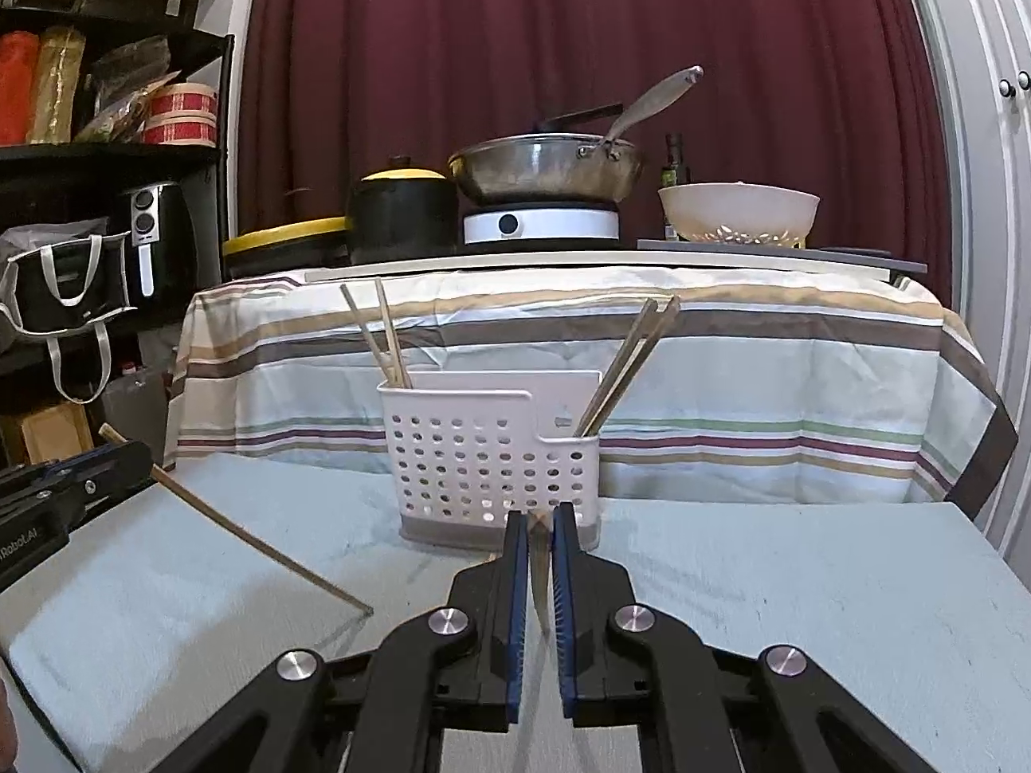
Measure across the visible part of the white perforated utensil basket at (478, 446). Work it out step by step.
Physical span ≈ 18.1 cm
Edges: (390, 460), (598, 460)
Apparent span = 598 - 390 = 208 px
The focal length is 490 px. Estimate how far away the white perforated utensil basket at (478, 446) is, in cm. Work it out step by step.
Distance from the camera = focal length · physical span / apparent span = 490 · 18.1 / 208 = 42.6 cm
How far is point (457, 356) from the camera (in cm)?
60.6
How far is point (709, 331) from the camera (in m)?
0.514
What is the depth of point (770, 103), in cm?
83.4
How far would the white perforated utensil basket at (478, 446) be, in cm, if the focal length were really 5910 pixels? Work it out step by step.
Distance from the camera = focal length · physical span / apparent span = 5910 · 18.1 / 208 = 514.3 cm
